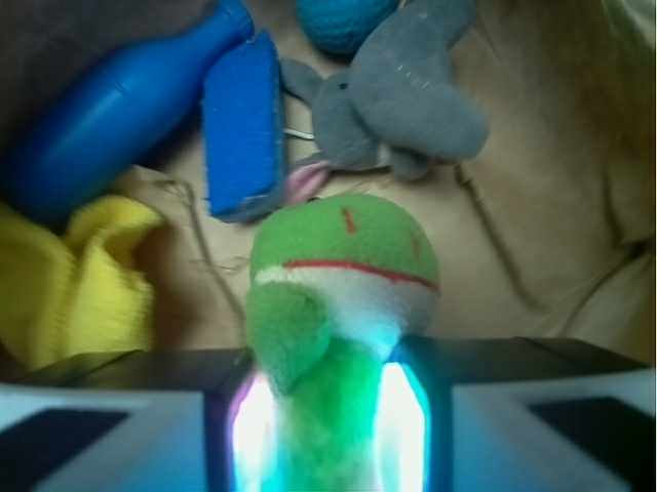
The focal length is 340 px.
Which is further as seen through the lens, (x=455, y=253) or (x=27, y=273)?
(x=455, y=253)

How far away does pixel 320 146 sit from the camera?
0.407 feet

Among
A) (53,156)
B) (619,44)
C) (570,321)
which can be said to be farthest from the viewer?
(570,321)

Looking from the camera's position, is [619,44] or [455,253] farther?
[455,253]

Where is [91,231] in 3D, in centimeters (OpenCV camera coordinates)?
(-8.1, -0.7, 12.0)

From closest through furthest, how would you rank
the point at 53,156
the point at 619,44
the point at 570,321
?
1. the point at 619,44
2. the point at 53,156
3. the point at 570,321

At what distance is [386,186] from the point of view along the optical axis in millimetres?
140

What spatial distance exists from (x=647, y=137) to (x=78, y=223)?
0.703 feet

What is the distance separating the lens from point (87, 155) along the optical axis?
116mm

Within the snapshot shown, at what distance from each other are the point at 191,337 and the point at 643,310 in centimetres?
17.4

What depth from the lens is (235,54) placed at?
0.422ft

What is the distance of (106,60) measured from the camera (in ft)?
0.382

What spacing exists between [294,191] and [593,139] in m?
0.131

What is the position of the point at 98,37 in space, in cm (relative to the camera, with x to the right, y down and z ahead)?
(-7.7, -7.7, 11.2)

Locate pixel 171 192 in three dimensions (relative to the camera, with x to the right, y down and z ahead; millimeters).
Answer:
(-58, -24, 139)

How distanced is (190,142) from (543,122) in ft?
0.504

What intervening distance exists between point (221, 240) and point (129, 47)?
0.080 metres

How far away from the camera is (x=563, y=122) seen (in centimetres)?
14.0

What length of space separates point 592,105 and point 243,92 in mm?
143

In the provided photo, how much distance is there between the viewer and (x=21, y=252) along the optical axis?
0.337ft

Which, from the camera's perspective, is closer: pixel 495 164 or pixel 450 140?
pixel 450 140

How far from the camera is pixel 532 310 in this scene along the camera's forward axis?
0.445 ft

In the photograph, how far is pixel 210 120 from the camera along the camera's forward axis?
0.396ft
